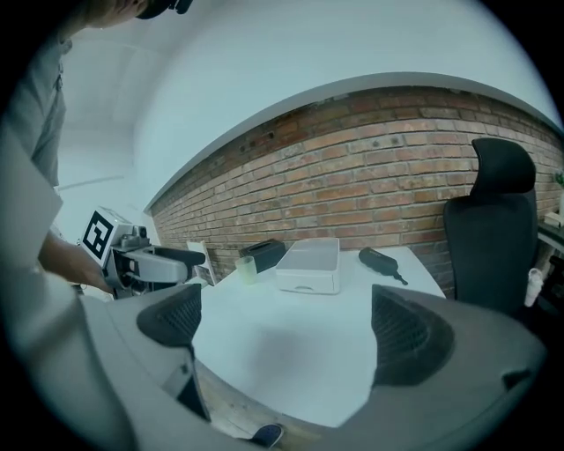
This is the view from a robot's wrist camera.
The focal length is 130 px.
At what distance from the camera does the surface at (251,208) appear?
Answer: roughly 0.758 m
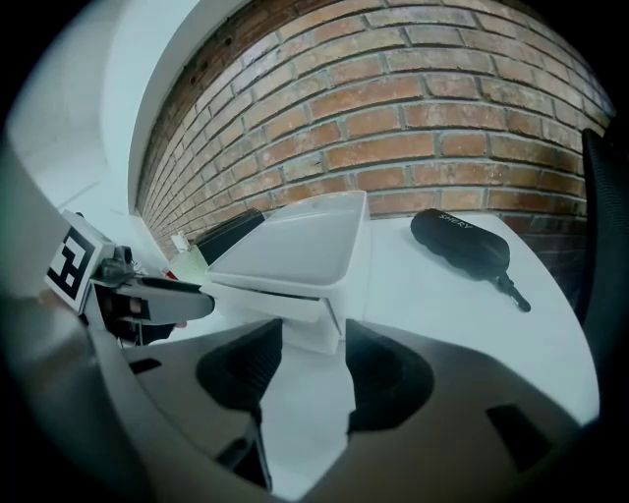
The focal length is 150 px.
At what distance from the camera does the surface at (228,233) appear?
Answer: roughly 0.324 m
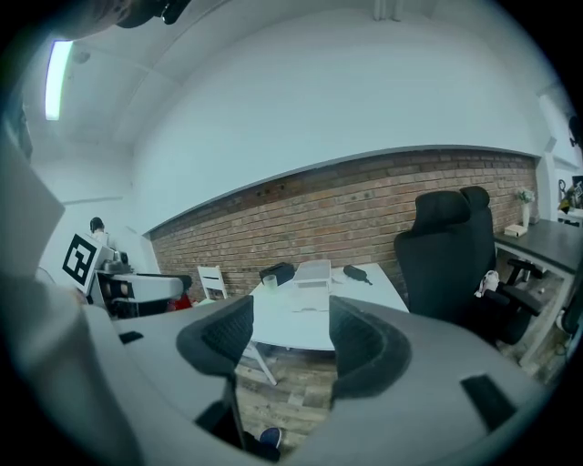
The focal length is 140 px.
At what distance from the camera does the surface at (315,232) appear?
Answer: roughly 0.911 m
